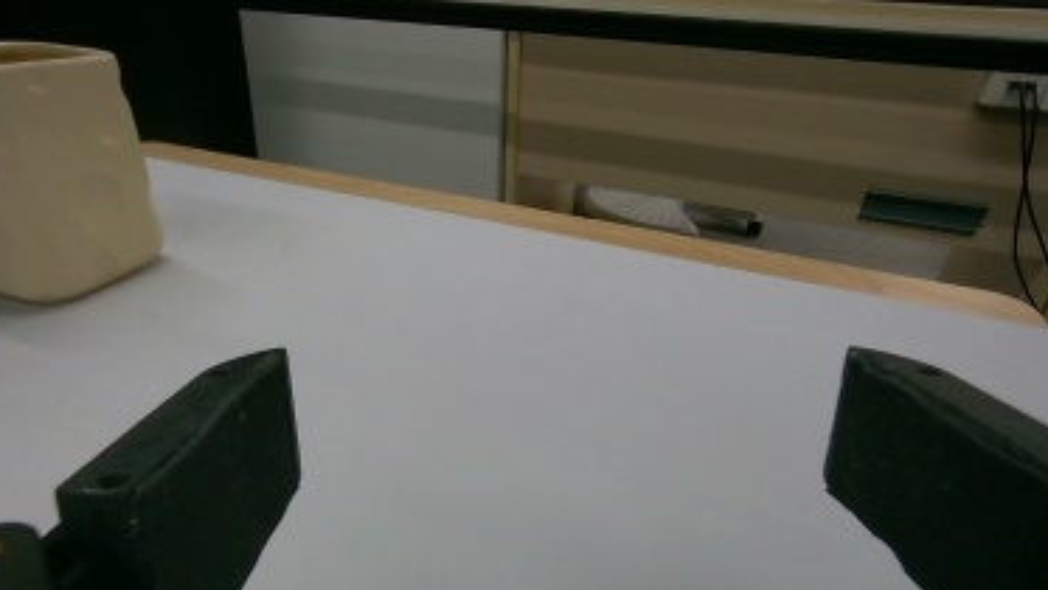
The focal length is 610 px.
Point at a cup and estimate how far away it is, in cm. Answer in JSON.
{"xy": [32, 189], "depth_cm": 27.4}
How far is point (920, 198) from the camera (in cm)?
121.1
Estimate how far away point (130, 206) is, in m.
0.319
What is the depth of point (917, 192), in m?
1.208
